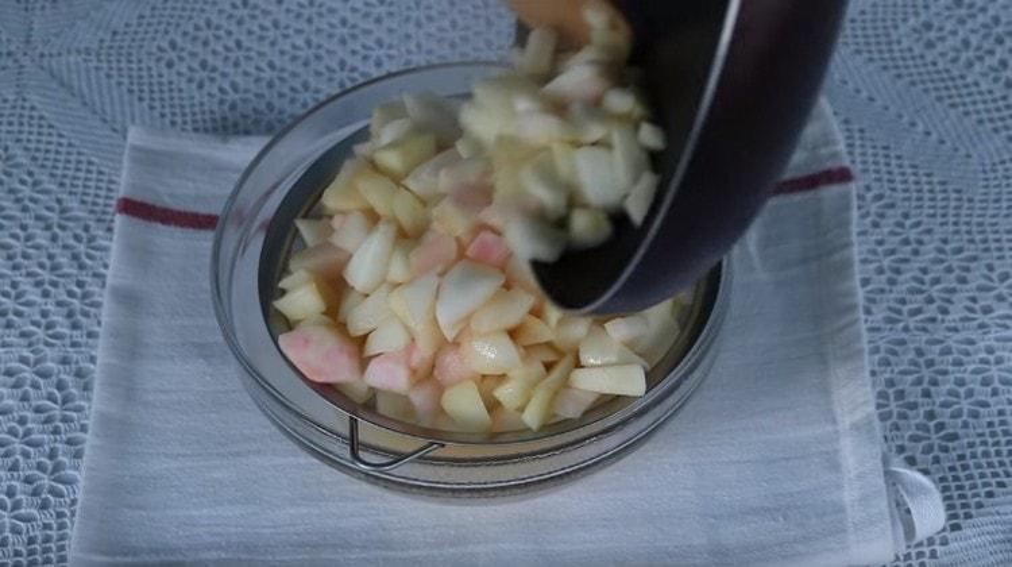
From the look of it, the pink fruit piece @ <323, 354> is 84.9 cm from the camera.
The distance between the lens and the glass dish @ <364, 427> is 84.6 cm.
The camera sees the wire handle @ <383, 463> at a depth of 82.1 cm.
